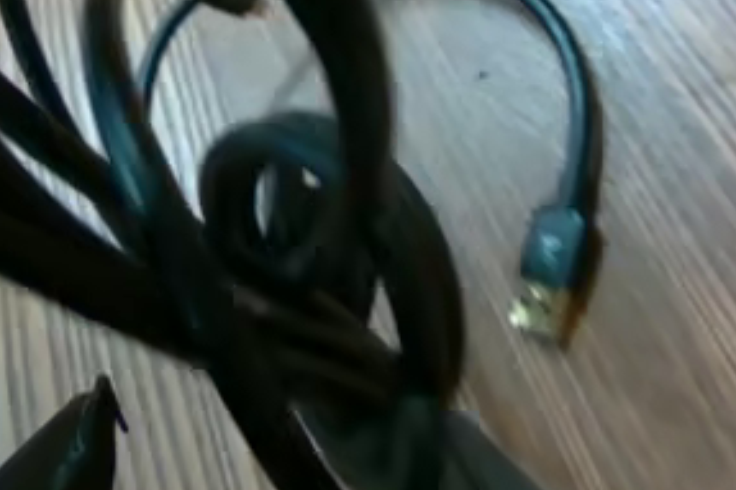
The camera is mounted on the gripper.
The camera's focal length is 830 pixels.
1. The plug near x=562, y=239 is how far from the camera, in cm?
Approximately 20.7 cm.
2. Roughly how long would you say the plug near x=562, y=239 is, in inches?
Somewhere around 1.3 in.
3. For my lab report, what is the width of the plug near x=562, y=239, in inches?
roughly 0.7 in
